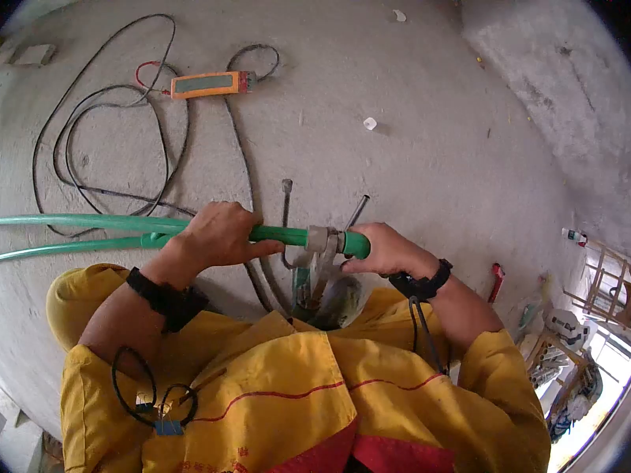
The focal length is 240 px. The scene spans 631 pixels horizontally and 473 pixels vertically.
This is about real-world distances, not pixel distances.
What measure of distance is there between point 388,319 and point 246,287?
343 mm

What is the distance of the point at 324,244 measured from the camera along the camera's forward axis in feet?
1.150

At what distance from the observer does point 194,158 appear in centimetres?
48.7

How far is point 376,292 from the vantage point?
0.551 m

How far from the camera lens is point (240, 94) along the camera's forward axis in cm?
47.2

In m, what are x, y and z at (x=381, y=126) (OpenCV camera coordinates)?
(0.174, -0.285, 0.566)

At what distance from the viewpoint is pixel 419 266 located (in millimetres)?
330

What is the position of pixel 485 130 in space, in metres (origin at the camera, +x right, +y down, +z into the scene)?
(0.602, -0.377, 0.641)

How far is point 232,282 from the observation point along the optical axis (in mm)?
570

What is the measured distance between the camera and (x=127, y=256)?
482 millimetres

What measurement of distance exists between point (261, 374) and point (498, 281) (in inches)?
39.23

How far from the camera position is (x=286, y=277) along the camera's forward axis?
600 mm

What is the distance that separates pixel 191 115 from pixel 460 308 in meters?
0.650

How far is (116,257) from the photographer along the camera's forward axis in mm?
474

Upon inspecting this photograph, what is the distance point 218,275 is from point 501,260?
1.014 meters

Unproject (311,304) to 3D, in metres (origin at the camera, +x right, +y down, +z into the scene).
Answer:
(-0.008, 0.129, 0.448)
